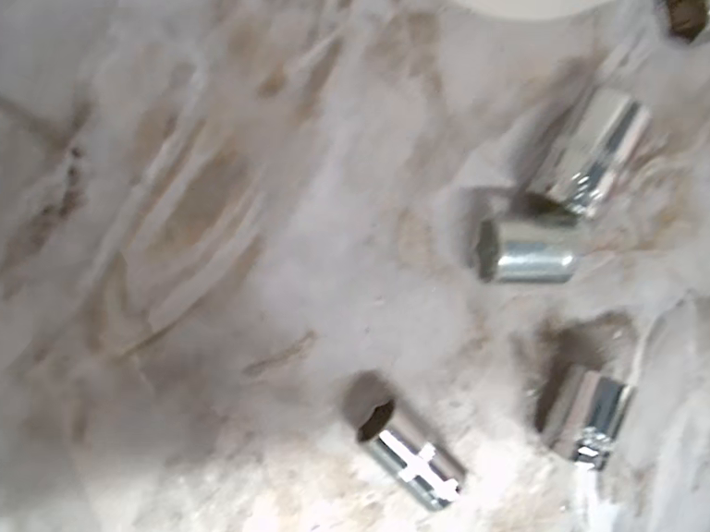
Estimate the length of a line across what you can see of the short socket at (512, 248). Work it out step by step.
Physical span ~ 2.3 cm
Opposite edges: (476, 248), (581, 248)
Span in the image = 581 - 476 = 105 px
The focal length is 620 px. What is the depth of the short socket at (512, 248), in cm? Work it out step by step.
Depth = focal length * physical span / span in the image = 620 * 2.3 / 105 = 13.6 cm
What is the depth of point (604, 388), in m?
0.14
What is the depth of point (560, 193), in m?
0.14
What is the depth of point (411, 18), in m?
0.14
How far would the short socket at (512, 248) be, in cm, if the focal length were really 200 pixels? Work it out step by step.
Depth = focal length * physical span / span in the image = 200 * 2.3 / 105 = 4.4 cm
